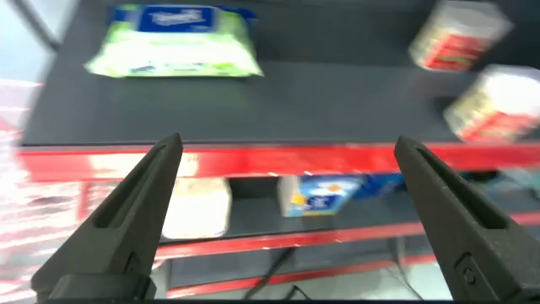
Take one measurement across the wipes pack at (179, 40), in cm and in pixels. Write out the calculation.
Physical size ≈ 18.4 cm
Edges: (104, 40), (251, 40)
Size in the image = 251 − 104 = 147 px
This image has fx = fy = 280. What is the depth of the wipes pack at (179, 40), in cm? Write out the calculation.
Distance = focal length × physical size / size in the image = 280 × 18.4 / 147 = 35.0 cm
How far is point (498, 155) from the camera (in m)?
0.396
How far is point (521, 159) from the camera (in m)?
0.407
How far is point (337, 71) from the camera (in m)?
0.422
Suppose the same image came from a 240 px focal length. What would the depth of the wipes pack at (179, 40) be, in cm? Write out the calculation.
Distance = focal length × physical size / size in the image = 240 × 18.4 / 147 = 30.0 cm
